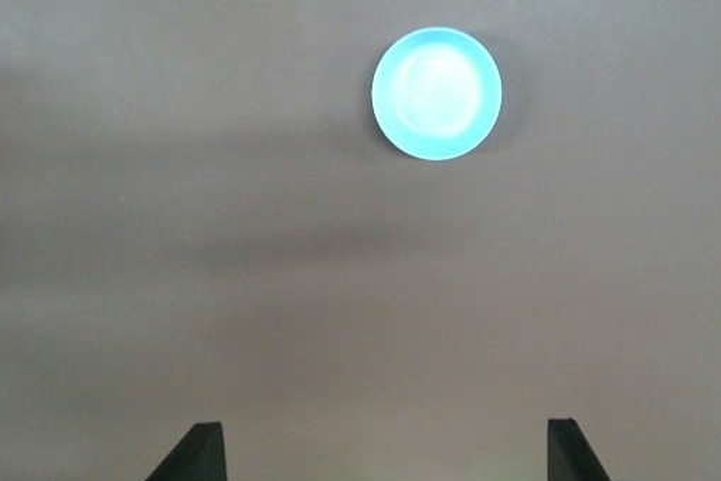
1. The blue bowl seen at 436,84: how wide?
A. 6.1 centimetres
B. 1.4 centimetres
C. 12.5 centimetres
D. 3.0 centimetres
C.
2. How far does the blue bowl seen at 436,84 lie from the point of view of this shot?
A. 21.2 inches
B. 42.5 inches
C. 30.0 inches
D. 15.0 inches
A.
